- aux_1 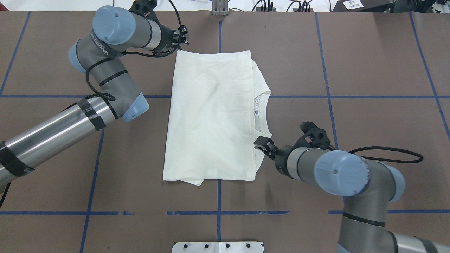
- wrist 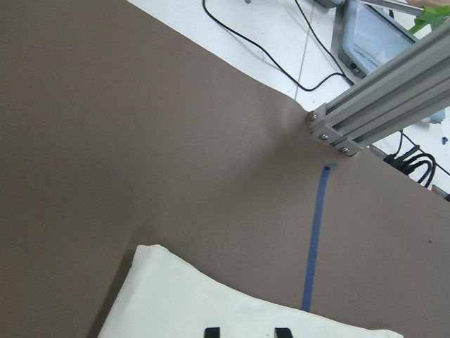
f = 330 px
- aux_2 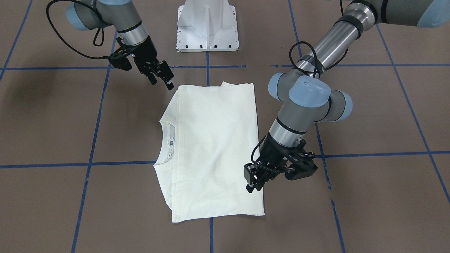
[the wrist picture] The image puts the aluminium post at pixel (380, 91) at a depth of 301 mm.
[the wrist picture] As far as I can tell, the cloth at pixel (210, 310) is 255 mm from the camera.
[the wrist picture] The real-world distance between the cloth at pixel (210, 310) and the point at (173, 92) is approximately 195 mm.
